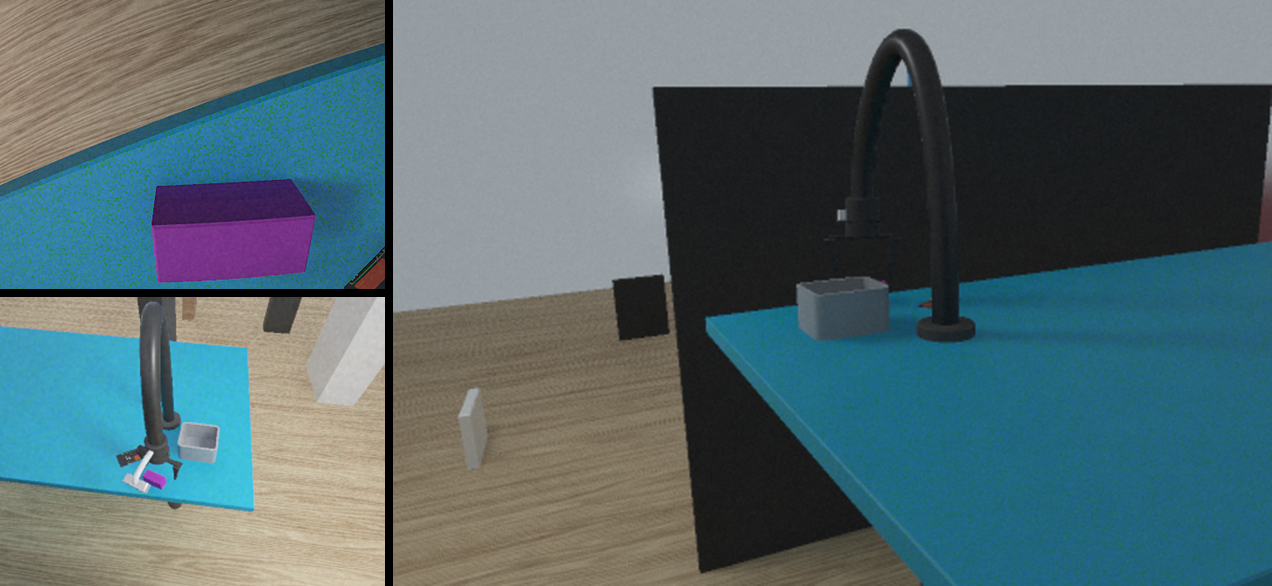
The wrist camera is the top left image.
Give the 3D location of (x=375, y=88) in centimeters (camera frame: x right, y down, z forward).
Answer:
(8.8, -2.8, 14.6)

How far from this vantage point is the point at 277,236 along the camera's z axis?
0.127 metres

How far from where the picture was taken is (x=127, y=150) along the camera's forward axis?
0.151 m

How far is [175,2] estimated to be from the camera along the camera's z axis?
80.0cm

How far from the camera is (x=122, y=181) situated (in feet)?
0.512

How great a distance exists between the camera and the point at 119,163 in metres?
0.153

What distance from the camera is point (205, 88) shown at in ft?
2.875

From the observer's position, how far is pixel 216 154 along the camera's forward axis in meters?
0.153

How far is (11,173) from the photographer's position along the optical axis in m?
0.929

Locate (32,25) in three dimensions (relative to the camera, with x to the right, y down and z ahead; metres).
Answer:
(-0.421, -0.325, 0.794)

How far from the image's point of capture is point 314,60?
0.861 metres
